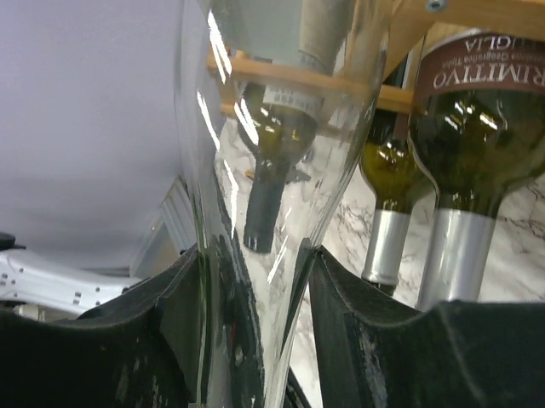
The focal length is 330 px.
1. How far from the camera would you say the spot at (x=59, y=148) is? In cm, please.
55.0
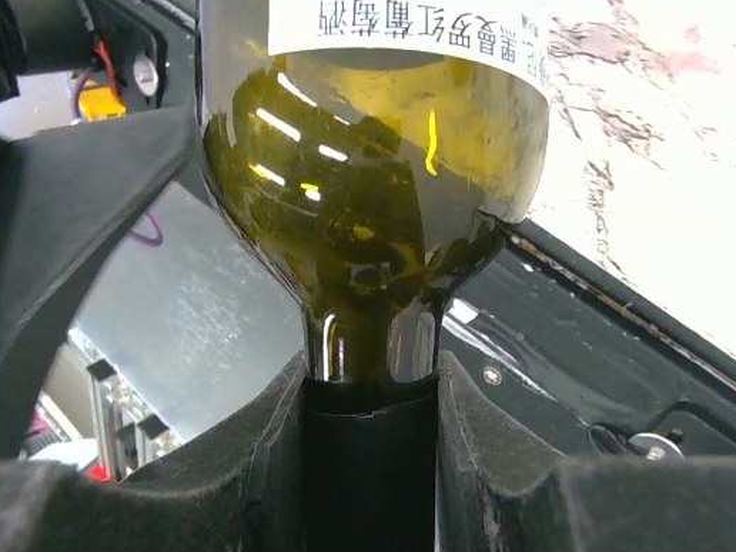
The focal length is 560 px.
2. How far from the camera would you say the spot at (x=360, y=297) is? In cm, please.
10.5
